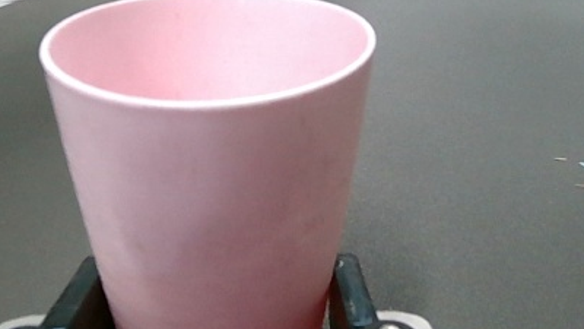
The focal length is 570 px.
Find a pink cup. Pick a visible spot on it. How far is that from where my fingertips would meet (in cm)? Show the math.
Where the fingertips would meet: pixel (223, 308), depth ~ 16.4 cm
Pink cup: pixel (210, 108), depth ~ 9.2 cm
Ahead = object depth - fingertip depth = 9.2 - 16.4 = -7.2 cm
Right of the fingertips ~ 0.3 cm
Down from the fingertips ~ -6.0 cm
Distance = sqrt(ahead**2 + right**2 + down**2) = sqrt((-7.2)**2 + 0.3**2 + (-6.0)**2) = 9.4 cm
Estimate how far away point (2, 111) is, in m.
0.28
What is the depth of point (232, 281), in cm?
11.3
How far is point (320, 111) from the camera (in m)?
0.10
